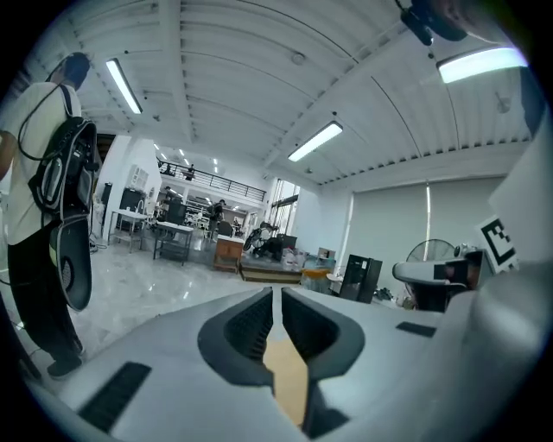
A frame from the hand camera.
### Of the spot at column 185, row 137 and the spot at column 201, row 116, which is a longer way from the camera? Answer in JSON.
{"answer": "spot at column 185, row 137"}

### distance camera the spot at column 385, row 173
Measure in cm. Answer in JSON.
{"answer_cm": 213}

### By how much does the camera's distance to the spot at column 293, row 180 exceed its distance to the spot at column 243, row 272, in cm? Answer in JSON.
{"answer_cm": 87}

